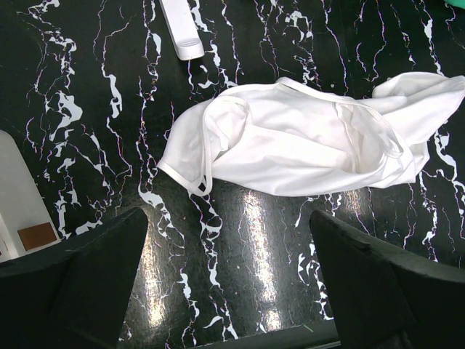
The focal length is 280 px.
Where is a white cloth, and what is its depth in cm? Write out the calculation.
Position in the image: (286, 138)
Edges: (167, 142), (435, 131)
Span in pixels = sqrt((435 - 167)^2 + (142 - 131)^2) = 268 px
Actual span: about 32.3 cm
Distance = focal length * actual span / span in pixels = 280 * 32.3 / 268 = 33.7 cm
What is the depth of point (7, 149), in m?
0.296
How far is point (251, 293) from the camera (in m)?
0.333
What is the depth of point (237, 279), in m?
0.333
